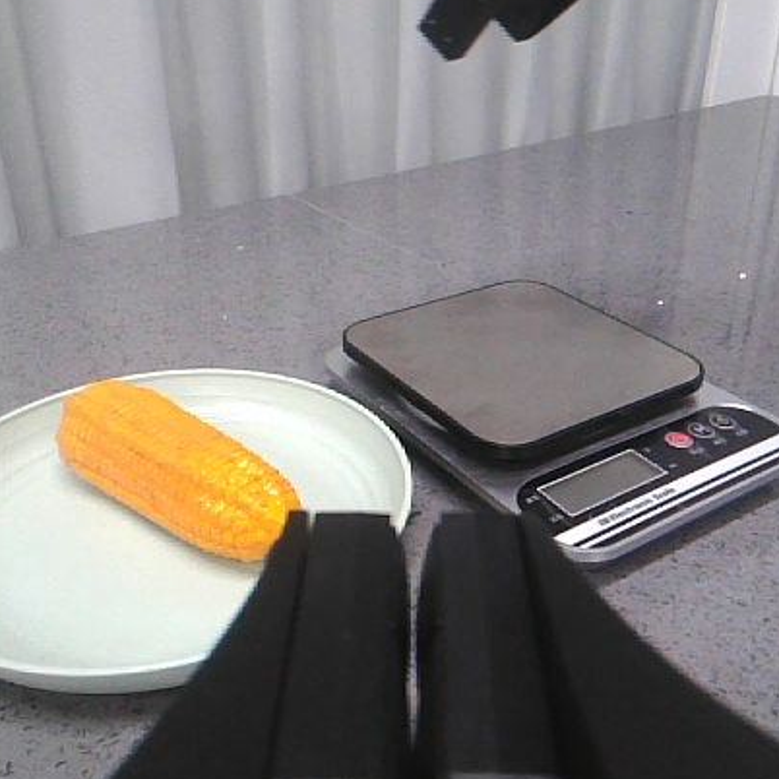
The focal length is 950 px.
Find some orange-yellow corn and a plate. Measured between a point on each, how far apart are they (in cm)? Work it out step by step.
Orange-yellow corn: at (130, 440), depth ≈ 38.4 cm
Plate: at (35, 578), depth ≈ 36.5 cm
Difference across the image ≈ 5.9 cm
Depth difference = 38.4 − 36.5 = 1.9 cm
Total distance = √(difference across the image² + depth difference²) = √(5.9² + 1.9²) = 6.2 cm
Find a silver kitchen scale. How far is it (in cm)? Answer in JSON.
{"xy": [586, 427], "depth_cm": 42.2}
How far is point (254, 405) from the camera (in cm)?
46.4
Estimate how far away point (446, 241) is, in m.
0.710
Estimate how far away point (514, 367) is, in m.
0.470
